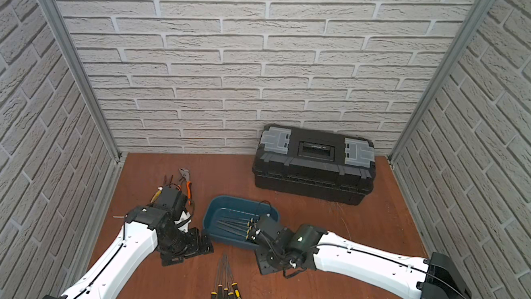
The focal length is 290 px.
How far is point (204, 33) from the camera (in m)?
0.88
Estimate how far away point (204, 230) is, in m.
0.76
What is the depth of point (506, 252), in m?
0.74
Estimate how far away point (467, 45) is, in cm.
87.4
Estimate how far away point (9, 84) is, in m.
0.68
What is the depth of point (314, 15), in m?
0.84
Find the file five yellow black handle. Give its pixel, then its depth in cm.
(237, 295), 85.6 cm
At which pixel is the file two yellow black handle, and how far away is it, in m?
(219, 288), 0.872 m
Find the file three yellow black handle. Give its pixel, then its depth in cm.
(225, 292), 86.7 cm
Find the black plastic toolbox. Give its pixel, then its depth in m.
(320, 165), 0.972 m
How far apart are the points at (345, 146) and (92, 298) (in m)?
0.89
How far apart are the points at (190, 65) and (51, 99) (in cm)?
42.6
